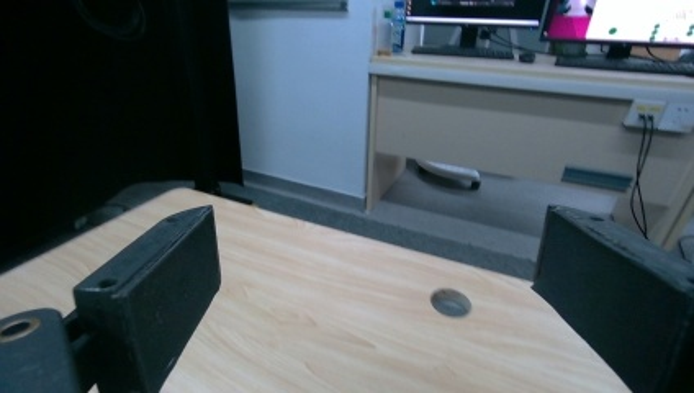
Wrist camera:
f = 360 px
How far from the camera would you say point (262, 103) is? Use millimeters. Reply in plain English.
Point (262, 103) lies at roughly 1791 millimeters from the camera.
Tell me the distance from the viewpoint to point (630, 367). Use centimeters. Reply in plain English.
Point (630, 367) sits 6.8 centimeters from the camera.
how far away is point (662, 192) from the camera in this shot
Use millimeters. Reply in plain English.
From the lens, point (662, 192) is about 1229 millimeters away.
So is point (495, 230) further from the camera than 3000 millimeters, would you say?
no
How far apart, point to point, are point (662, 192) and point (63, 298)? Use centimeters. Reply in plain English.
The actual distance between point (662, 192) and point (63, 298) is close to 165.9 centimeters.
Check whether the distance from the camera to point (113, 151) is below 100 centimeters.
no
